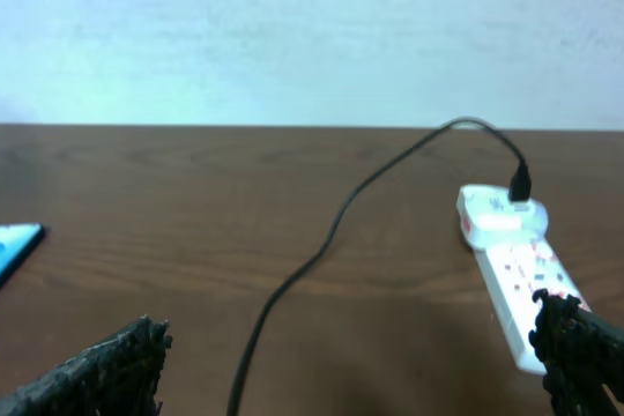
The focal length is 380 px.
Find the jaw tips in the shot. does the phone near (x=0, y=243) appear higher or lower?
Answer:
Higher.
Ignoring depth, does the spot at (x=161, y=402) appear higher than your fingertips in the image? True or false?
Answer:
False.
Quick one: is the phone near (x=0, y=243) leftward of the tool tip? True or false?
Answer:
True.
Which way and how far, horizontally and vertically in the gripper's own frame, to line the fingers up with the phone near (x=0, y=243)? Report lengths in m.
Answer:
0.339 m left; 0.118 m down.
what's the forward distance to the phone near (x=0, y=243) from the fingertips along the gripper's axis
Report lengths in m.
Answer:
0.251 m.
